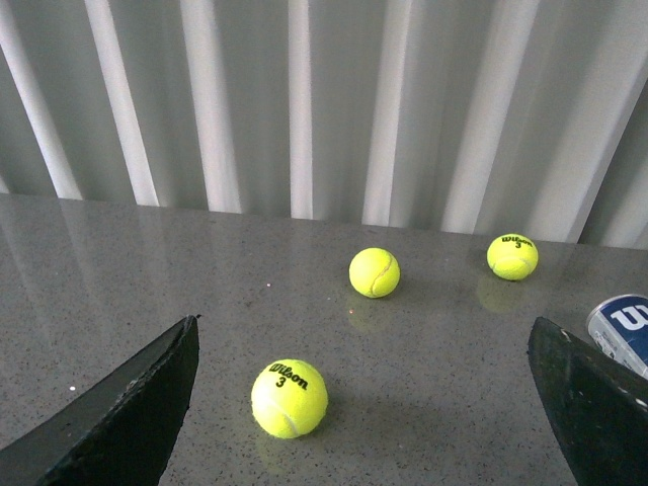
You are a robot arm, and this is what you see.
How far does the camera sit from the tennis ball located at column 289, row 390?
34.2 cm
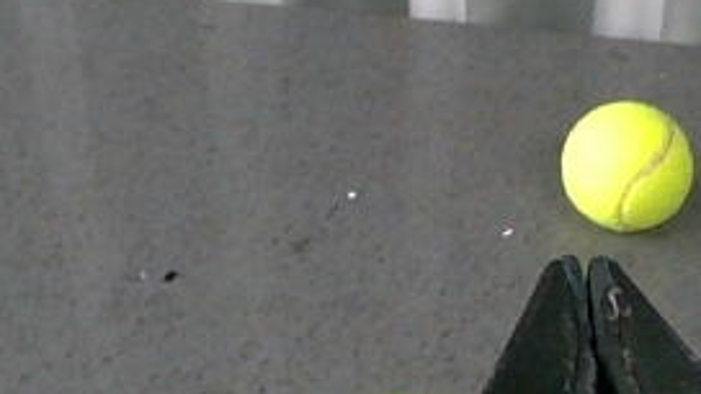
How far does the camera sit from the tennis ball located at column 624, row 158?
51.1 cm
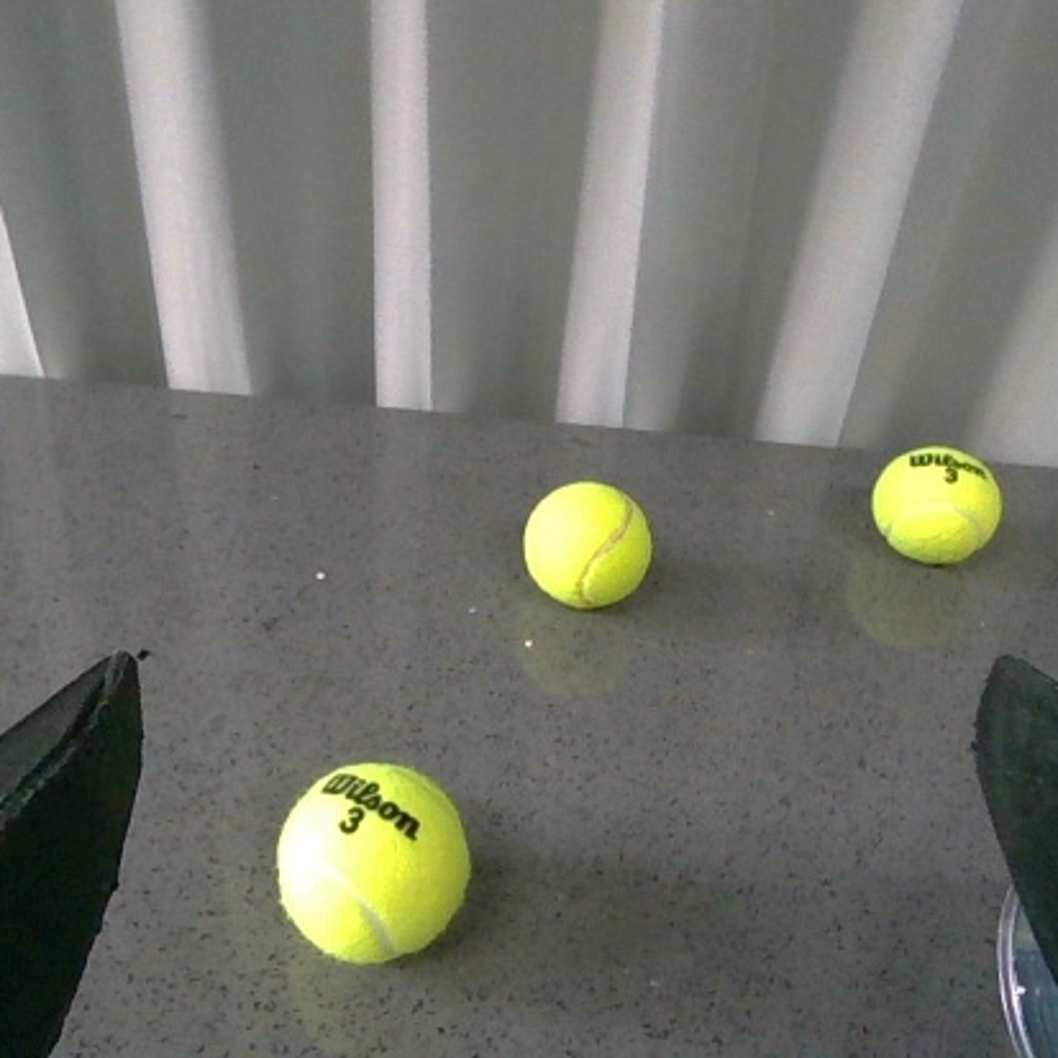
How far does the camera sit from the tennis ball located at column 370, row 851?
34.1 cm
